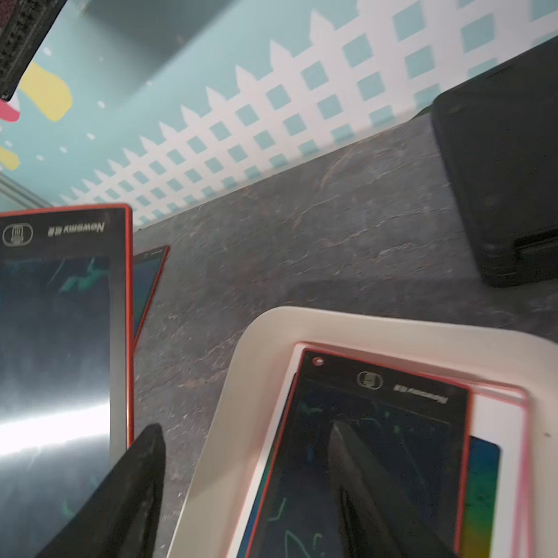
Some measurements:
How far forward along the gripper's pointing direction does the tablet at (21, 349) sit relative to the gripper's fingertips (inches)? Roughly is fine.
3
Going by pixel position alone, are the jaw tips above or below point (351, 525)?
above
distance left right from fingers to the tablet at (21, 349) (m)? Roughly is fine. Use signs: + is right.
-0.14
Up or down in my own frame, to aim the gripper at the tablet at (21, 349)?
down
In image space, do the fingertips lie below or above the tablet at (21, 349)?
below
